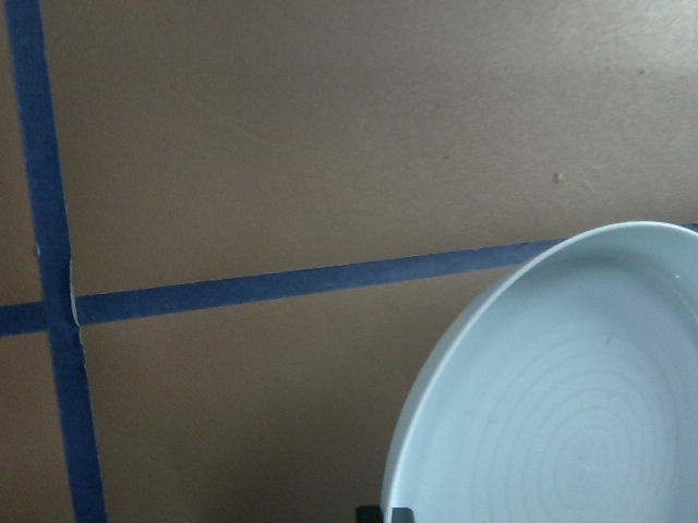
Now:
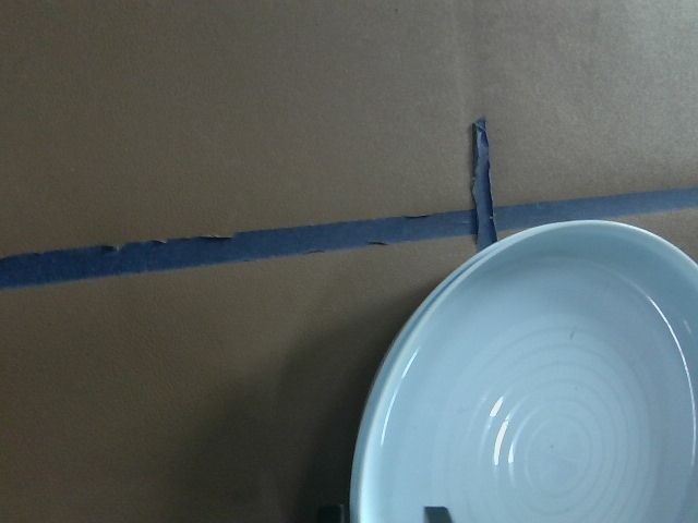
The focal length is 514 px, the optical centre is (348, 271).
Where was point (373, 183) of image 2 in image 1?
out of view
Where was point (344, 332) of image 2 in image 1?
out of view
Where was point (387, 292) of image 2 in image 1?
out of view
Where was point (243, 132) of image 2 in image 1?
out of view
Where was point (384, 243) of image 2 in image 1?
out of view
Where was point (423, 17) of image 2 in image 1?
out of view
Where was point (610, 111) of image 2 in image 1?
out of view
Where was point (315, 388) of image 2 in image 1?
out of view
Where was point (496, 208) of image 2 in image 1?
out of view
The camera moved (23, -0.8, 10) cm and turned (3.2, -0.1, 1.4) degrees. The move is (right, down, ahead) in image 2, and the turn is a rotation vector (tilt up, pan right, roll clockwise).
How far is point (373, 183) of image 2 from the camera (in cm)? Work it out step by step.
In image 1: out of view, so can't triangulate
Depth by eye ~ 18.8 cm
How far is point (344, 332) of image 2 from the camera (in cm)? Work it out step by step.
In image 1: out of view, so can't triangulate
Depth by eye ~ 18.3 cm
